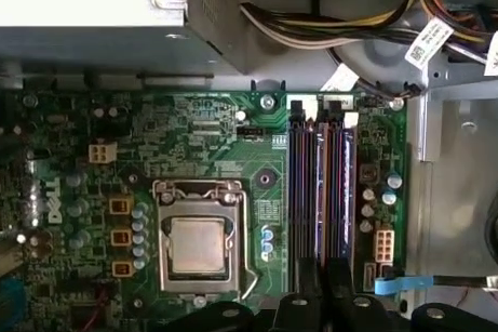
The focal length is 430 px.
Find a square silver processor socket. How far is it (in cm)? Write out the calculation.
Pixel: (198, 237)
Edge pixels: (198, 217), (198, 274)
Size in the image = 274 - 217 = 57 px
Real size ~ 3.3 cm
Depth = focal length * real size / size in the image = 430 * 3.3 / 57 = 24.9 cm
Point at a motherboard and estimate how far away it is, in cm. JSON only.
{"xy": [129, 210], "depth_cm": 24.0}
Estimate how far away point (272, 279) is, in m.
0.25
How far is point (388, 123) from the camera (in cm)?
24.3
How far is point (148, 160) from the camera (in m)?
0.24
